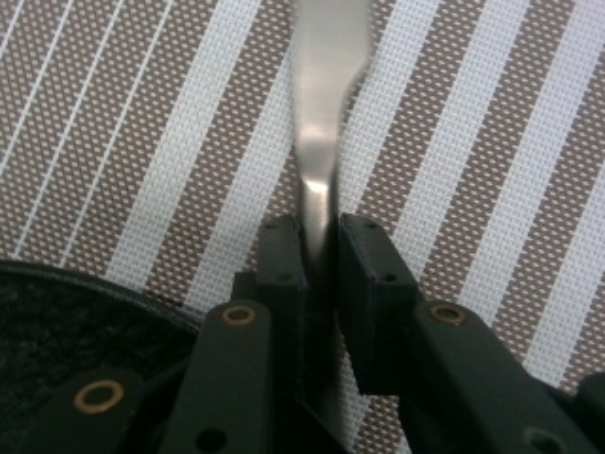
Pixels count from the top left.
Estimate how far from the lens the slim silver utensil handle at (x=320, y=122) is. Answer in inches. Answer in a sentence.
Relative to the camera, the slim silver utensil handle at (x=320, y=122) sits at a depth of 3.7 inches.
Checking: how far is the striped mat at (x=492, y=161) from my camera right now? Answer in inches. Answer in a sentence.
Relative to the camera, the striped mat at (x=492, y=161) sits at a depth of 4.6 inches.
If you measured straight from the striped mat at (x=492, y=161) to the surface at (x=526, y=227) with a ruler, what would you get? Answer in inches. Answer in a sentence.
A string stretched from the striped mat at (x=492, y=161) to the surface at (x=526, y=227) would measure 0.8 inches.
Tell me the distance between the camera and the surface at (x=337, y=279). Answer in inches. Answer in a sentence.
In this image, the depth of the surface at (x=337, y=279) is roughly 3.8 inches.
Work out how far the surface at (x=193, y=265) is from the camera's viewpoint. Answer in inches. Answer in a sentence.
From the viewpoint of this photo, the surface at (x=193, y=265) is 4.4 inches away.
